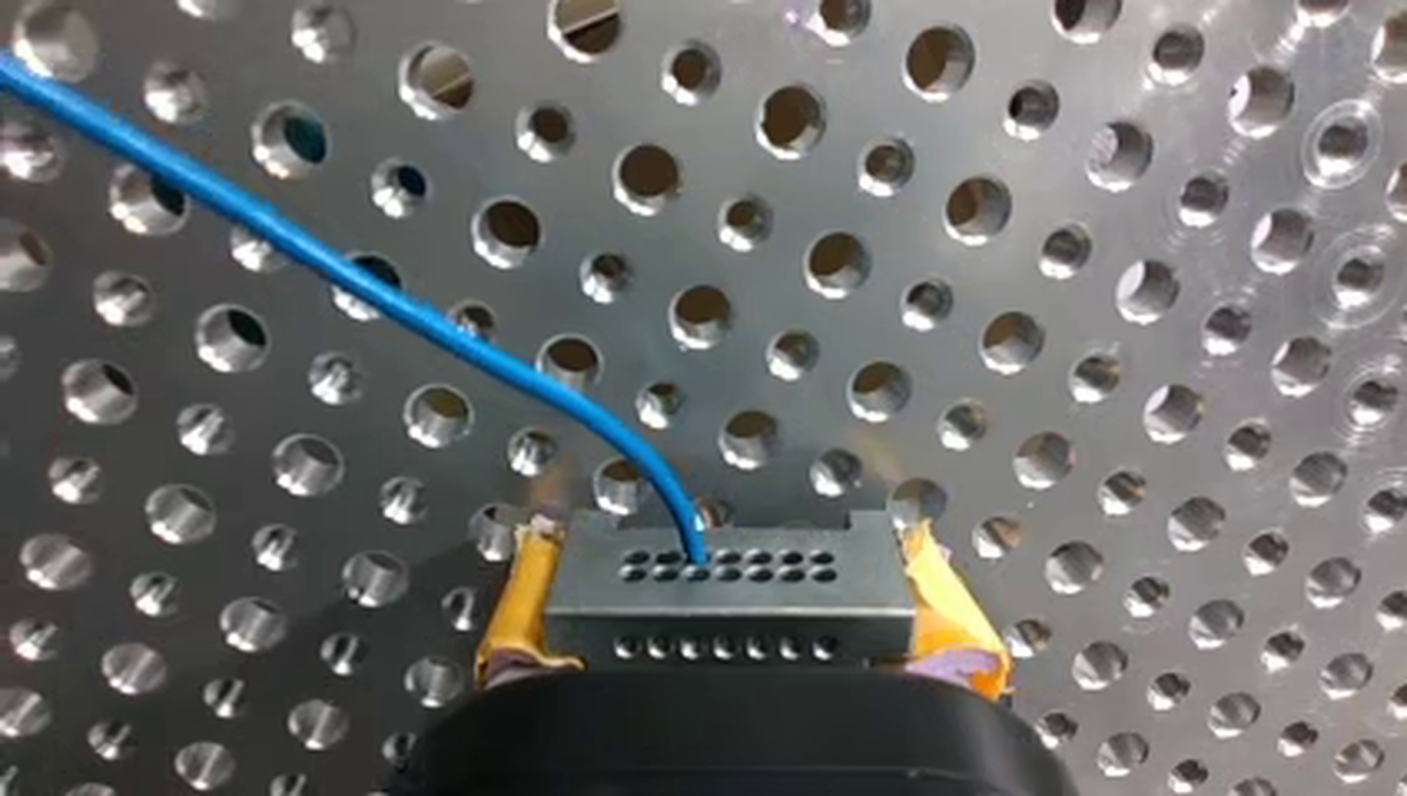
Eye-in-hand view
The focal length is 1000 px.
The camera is 13.5 centimetres above the table.
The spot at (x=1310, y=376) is 0.0 centimetres above the table.
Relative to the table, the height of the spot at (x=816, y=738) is 7.3 centimetres.
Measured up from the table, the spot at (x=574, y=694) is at 6.6 centimetres.
